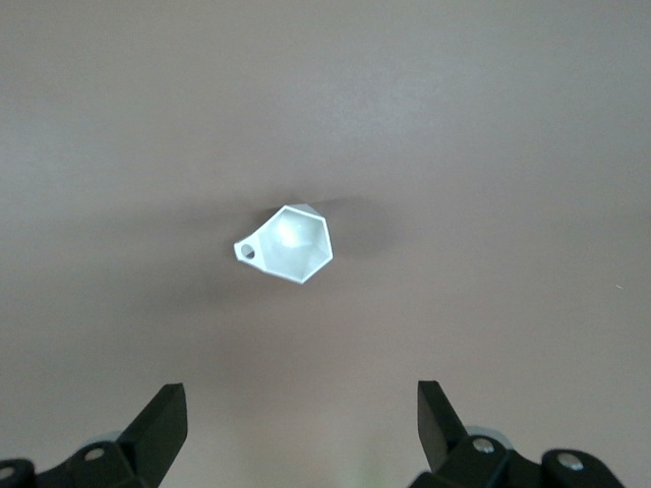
**Do you have the cup in sight?**
yes

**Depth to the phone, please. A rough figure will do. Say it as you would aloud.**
can't see any phone

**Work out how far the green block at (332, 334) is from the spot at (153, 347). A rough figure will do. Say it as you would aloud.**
green block not found

**i need the depth for the spot at (141, 320)
A rough figure will do. Say it as you would aloud.**
fifty-five centimetres

**Estimate the camera's range to the spot at (549, 206). A rough figure will do. Say it as you would aloud.**
fifty-one centimetres

